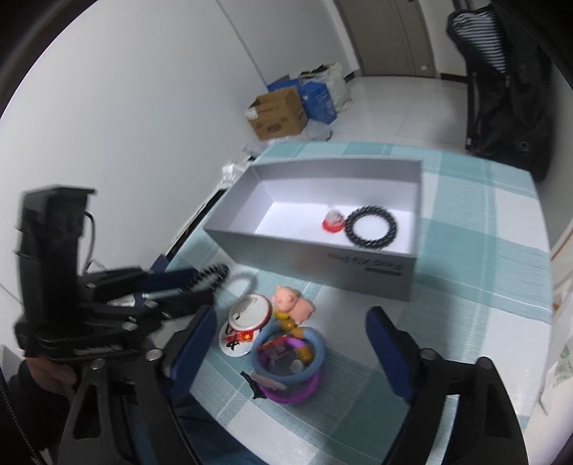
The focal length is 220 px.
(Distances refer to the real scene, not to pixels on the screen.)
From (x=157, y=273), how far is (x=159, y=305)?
5.9cm

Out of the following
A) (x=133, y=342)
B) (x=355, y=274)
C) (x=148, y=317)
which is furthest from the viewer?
(x=355, y=274)

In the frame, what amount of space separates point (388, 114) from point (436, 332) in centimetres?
145.9

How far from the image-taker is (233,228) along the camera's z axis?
0.232m

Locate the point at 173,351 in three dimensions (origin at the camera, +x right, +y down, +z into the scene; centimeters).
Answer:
(-4.7, 4.0, 7.0)

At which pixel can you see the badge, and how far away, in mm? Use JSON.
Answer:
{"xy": [247, 323], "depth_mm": 185}

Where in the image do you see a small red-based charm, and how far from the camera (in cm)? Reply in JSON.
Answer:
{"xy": [332, 220], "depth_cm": 21.0}

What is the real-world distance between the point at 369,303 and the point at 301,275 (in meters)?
0.063

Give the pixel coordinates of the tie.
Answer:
[211,273]

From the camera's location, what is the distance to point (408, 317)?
0.473 ft

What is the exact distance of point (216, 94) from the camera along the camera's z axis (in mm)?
895

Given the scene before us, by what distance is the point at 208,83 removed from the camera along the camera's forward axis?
834mm

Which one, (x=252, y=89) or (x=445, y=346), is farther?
(x=252, y=89)

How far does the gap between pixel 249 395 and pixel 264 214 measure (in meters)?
0.204

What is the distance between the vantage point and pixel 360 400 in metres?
0.122

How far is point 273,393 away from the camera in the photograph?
0.135m

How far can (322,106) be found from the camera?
1.153 meters

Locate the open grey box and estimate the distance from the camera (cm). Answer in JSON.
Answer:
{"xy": [358, 267], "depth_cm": 13.8}

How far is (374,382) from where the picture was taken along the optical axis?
12.7cm

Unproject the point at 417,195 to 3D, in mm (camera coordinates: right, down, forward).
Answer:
(114, -48, 174)

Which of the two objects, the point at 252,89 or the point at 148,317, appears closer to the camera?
the point at 148,317
